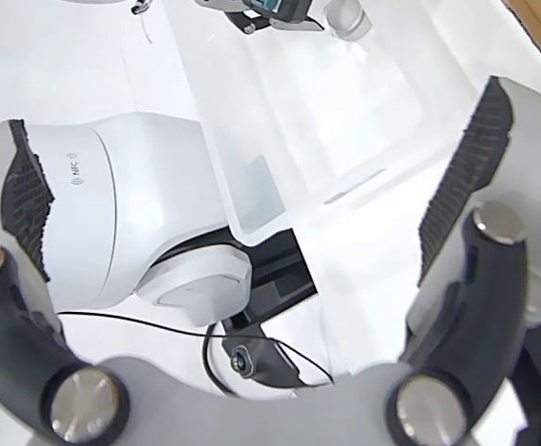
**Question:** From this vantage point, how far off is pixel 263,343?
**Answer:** 992 millimetres

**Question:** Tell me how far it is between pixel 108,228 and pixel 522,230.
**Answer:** 463 millimetres

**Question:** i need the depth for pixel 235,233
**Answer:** 382 millimetres

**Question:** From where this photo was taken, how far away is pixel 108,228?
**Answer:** 488 millimetres

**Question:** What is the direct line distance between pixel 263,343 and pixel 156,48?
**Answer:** 1424 millimetres

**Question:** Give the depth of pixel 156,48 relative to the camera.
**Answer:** 1893 millimetres

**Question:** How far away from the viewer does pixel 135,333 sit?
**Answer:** 1993 millimetres

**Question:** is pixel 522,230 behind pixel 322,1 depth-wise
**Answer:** no

